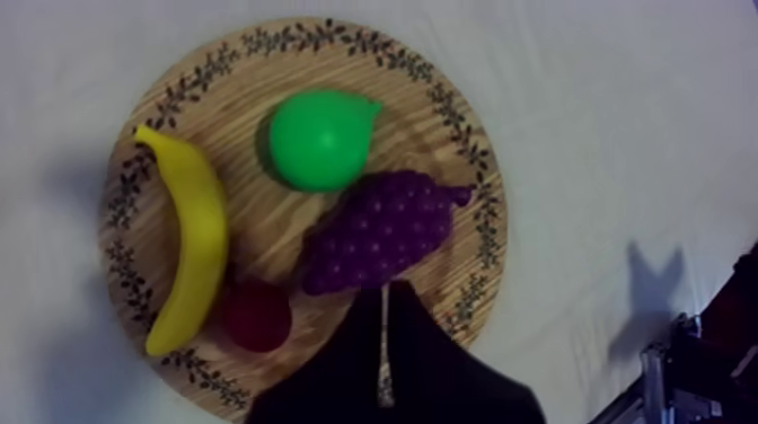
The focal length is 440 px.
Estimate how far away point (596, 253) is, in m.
0.415
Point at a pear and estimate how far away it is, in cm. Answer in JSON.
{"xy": [319, 139], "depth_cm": 27.3}
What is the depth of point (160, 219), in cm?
29.0
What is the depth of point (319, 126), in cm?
27.3
